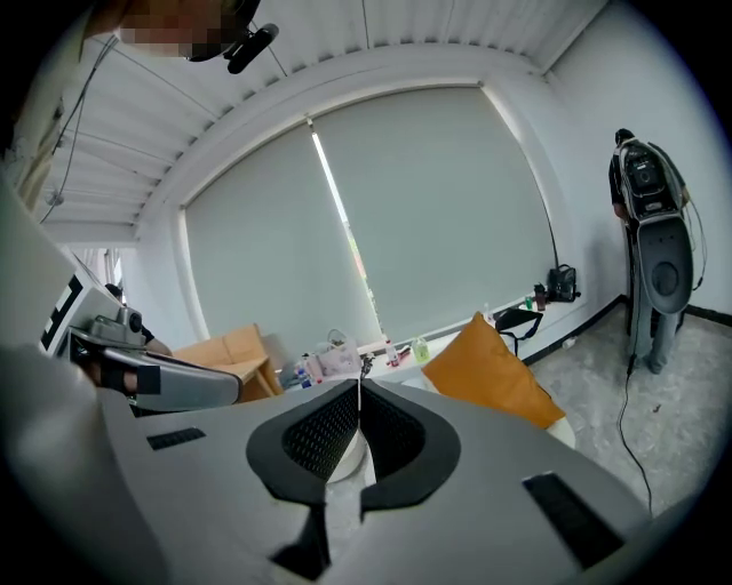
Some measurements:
[INFO] depth of point <348, 390>: 0.3 feet
[INFO] depth of point <376, 232>: 4.0 feet
[INFO] depth of point <509, 249>: 3.7 feet
